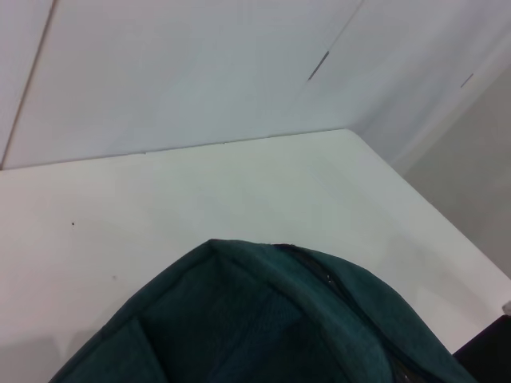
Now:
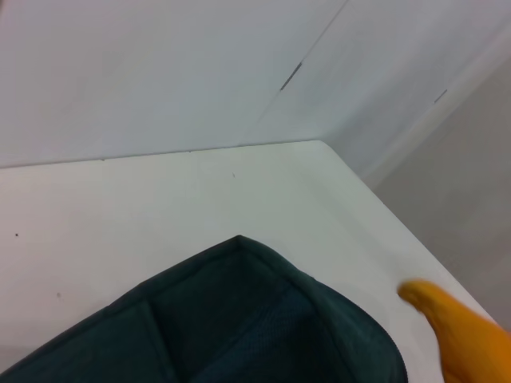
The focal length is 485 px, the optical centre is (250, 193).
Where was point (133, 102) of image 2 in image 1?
[172, 98]
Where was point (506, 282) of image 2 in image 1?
out of view
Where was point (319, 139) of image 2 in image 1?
[347, 127]
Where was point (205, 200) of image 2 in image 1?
[241, 189]
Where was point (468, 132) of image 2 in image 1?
[496, 115]
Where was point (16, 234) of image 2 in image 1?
[72, 223]
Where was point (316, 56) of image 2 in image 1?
[342, 44]
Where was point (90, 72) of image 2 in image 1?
[134, 70]
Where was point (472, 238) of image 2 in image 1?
[504, 221]
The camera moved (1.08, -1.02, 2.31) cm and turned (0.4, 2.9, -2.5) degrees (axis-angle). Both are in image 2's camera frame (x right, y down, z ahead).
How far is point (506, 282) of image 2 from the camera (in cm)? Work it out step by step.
Match in image 1: out of view, so can't triangulate
Depth ≈ 133.0 cm
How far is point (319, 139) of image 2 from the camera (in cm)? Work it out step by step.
Match in image 1: (347, 127)
Lens distortion: small
Without the rotation = (347, 127) rotated by (-0.4, -2.9, 2.5) degrees = (324, 135)
Disparity in x = 324 − 319 = 5 px, too small to triangulate
Depth ≈ 88.0 cm
